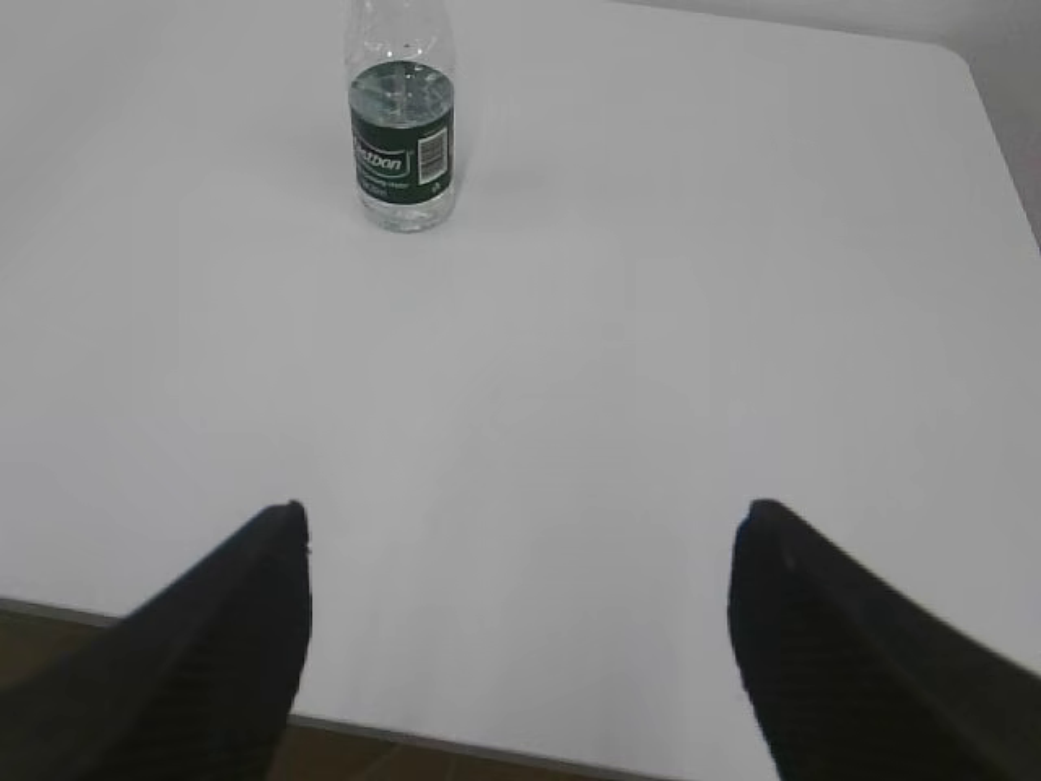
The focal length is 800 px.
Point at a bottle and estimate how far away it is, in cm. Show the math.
Pixel: (400, 127)
Opposite edges: (350, 117), (454, 113)
Span in pixels = sqrt((454 - 350)^2 + (117 - 113)^2) = 104 px
Real span: about 5.7 cm
Depth = focal length * real span / span in pixels = 800 * 5.7 / 104 = 43.8 cm
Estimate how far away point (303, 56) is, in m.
0.60
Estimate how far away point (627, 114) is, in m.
0.58
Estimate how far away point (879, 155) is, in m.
0.57
